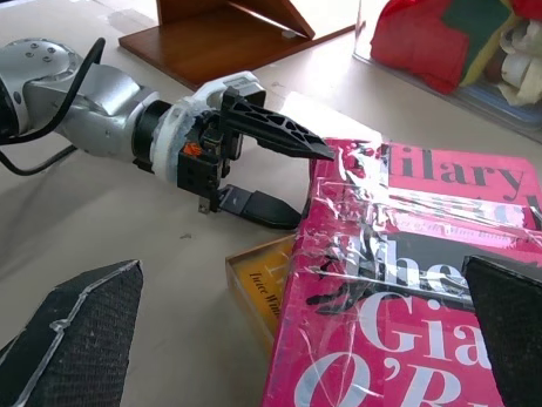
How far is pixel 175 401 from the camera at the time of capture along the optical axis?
243 millimetres

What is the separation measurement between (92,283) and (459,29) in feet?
1.592

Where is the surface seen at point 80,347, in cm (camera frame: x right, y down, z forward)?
(-3.0, 2.3, 7.0)

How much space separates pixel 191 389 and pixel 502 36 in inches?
16.53

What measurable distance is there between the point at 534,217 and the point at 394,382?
0.154 m

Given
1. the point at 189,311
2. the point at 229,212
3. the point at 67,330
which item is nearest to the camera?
the point at 67,330

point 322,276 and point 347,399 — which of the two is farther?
point 322,276

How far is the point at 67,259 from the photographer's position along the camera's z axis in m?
0.315

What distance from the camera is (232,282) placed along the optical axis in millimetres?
288

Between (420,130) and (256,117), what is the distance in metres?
0.219

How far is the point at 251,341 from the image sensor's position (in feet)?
0.896

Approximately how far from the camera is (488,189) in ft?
0.990

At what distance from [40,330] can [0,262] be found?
11.46 inches

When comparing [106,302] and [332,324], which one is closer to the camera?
[106,302]

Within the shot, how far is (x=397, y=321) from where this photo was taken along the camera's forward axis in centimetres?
21.9

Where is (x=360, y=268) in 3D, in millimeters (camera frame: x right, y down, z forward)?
(47, 34, 244)

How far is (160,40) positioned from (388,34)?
0.269 m

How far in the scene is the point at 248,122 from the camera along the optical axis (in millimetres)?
306

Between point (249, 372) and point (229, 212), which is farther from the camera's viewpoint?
point (229, 212)

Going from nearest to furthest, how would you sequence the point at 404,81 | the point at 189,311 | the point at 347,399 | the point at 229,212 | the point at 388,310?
1. the point at 347,399
2. the point at 388,310
3. the point at 189,311
4. the point at 229,212
5. the point at 404,81

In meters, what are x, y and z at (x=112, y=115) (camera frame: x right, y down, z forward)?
(-0.107, -0.059, 0.308)

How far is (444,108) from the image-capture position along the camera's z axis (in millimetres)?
496

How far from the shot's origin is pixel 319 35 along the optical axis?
60.1 centimetres
